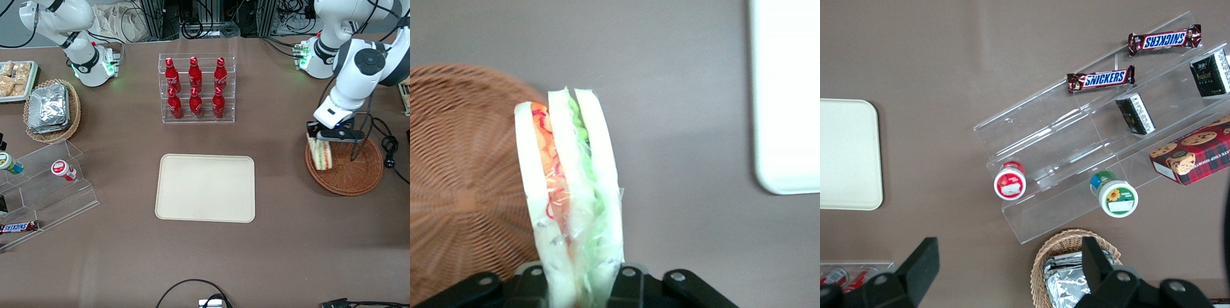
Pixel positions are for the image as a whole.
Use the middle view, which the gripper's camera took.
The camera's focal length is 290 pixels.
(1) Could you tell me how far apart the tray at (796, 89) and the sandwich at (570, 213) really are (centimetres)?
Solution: roughly 34.4 cm
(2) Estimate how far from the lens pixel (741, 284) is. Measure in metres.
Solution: Its depth is about 0.353 m.
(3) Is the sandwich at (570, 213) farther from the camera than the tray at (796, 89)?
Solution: no
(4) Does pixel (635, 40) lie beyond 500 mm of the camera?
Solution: no
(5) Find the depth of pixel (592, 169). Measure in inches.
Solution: It's 4.9 in away.
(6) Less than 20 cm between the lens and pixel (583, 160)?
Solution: yes
